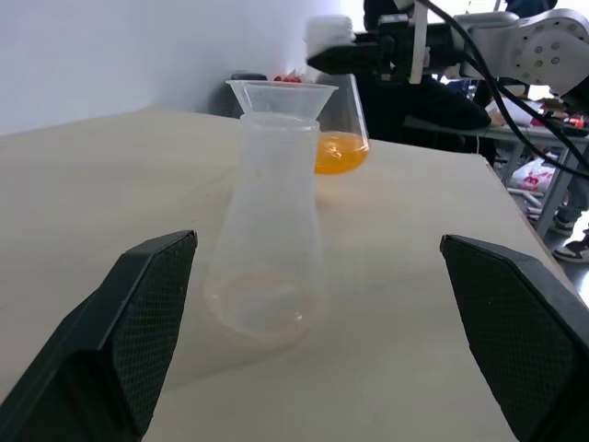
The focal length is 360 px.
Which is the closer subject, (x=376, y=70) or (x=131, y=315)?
(x=131, y=315)

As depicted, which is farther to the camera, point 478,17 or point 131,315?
point 478,17

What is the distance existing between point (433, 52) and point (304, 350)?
261 mm

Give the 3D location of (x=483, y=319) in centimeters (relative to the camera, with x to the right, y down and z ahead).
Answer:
(4.2, 2.2, 8.0)

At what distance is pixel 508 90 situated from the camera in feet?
1.11

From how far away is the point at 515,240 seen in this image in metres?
0.41

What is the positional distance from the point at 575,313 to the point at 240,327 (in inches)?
8.00

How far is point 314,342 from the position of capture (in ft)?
0.77

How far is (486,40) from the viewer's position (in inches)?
11.69

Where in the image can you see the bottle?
(266, 231)

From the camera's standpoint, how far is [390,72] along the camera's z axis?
0.31 meters

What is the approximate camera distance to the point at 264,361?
216mm

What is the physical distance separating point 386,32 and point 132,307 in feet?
1.02

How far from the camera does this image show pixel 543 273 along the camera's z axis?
0.07m

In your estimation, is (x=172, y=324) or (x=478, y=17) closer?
(x=172, y=324)

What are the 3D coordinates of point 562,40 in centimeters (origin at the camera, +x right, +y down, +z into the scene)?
(21.2, -14.4, 28.1)

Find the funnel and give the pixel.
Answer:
[281,94]

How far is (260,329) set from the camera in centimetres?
23.9
